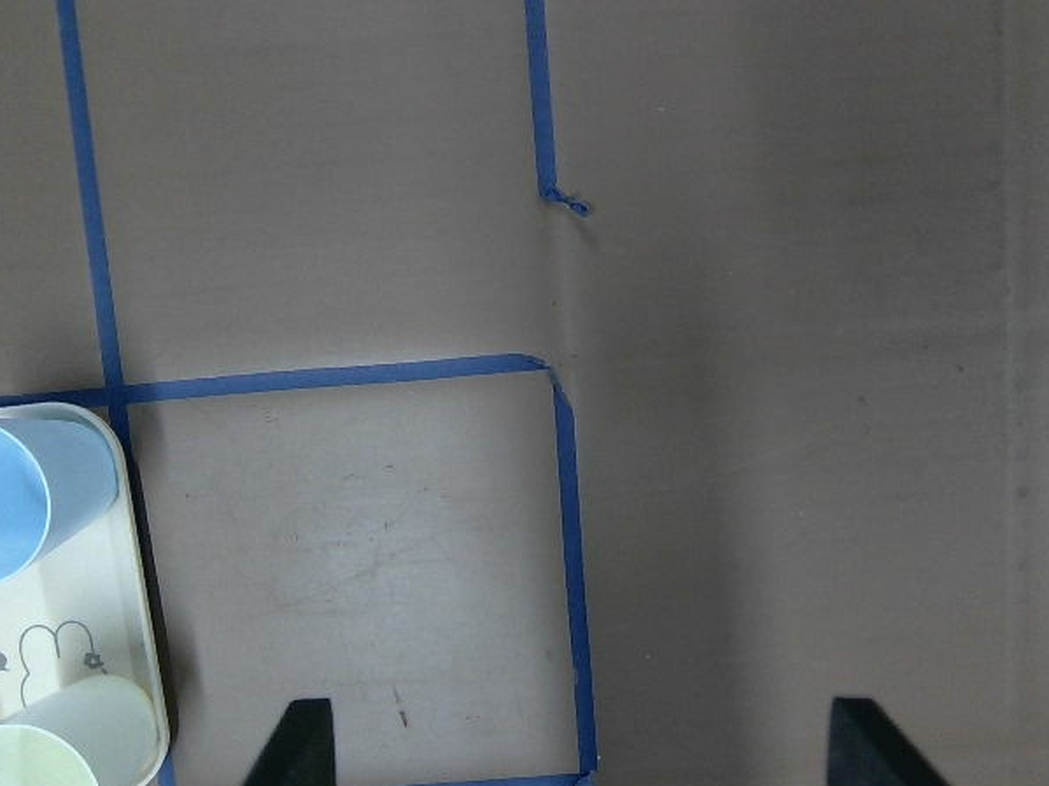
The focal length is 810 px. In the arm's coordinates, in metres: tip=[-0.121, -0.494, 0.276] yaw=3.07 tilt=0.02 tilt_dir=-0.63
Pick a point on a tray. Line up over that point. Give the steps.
Tray: pixel (63, 622)
Spot straight below the gripper: (556, 478)
Error right in the image ≈ -0.276 m
Error up in the image ≈ -0.079 m
Image right, in the arm's axes = (cos(yaw), sin(yaw)) = (cos(3.07), sin(3.07)) = (-0.997, 0.072)
Image up, in the arm's axes = (-sin(yaw), cos(yaw)) = (-0.072, -0.997)
Move = error right × image right + error up × image up = -0.276 × (-0.997, 0.072) + (-0.079) × (-0.072, -0.997) = (0.281, 0.059) m
Goal = tip + move = (-0.121, -0.494) + (0.281, 0.059) = (0.160, -0.435) m
Distance to move = √(0.281² + 0.059²) = 0.287 m
Lined up before moving (within 0.02 m)? 0.287 ≥ 0.02, so no
